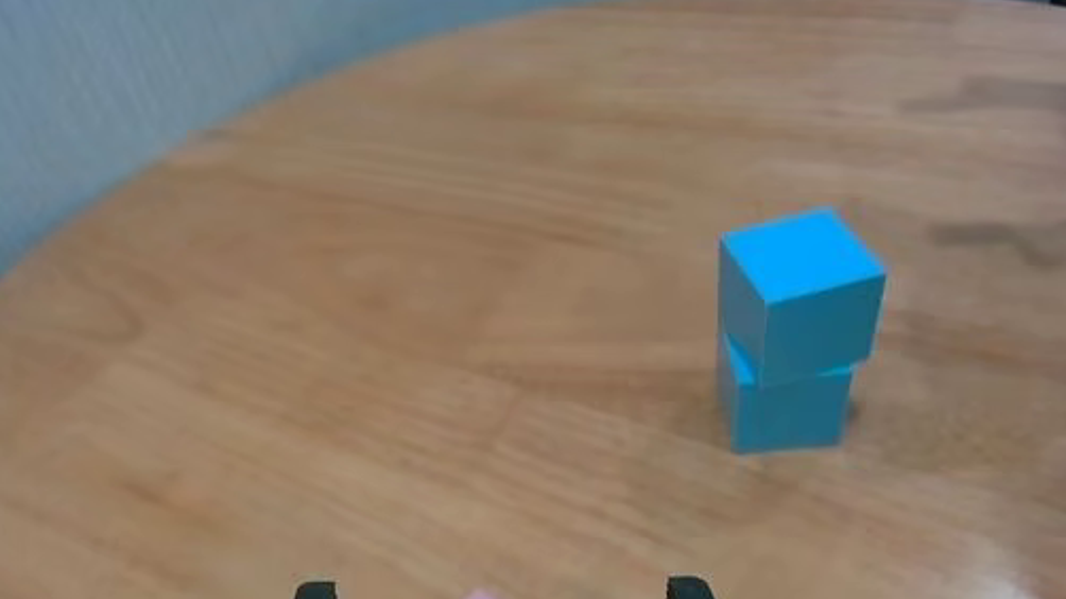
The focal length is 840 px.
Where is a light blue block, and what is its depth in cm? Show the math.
Location: (801, 283)
Opposite edges: (721, 317), (884, 274)
Apparent size = √((884 − 721)² + (317 − 274)²) = 169 px
Actual size ≈ 4.3 cm
Distance = focal length × actual size ÷ apparent size = 840 × 4.3 ÷ 169 = 21.4 cm
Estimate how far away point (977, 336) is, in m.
0.255
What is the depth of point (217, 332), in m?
0.335
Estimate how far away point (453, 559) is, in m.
0.239
